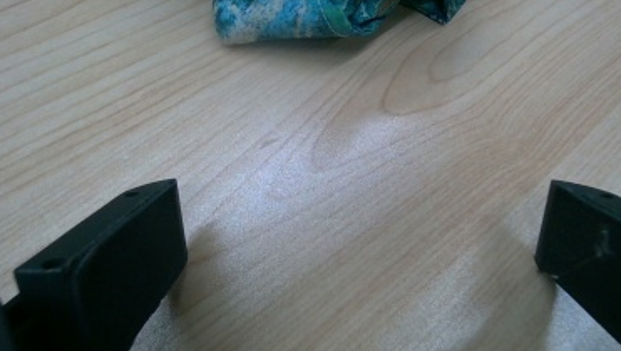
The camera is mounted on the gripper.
**Question:** Does the spot at column 15, row 104 sit beyond the 0.053 m mark from the camera?
a: No
b: Yes
**Answer:** b

**Question:** Depth estimate for the spot at column 285, row 186, please.
a: 0.057 m
b: 0.106 m
**Answer:** b

**Question:** Can you measure the spot at column 285, row 186 to the spot at column 300, row 288?
a: 0.029 m
b: 0.018 m
**Answer:** a

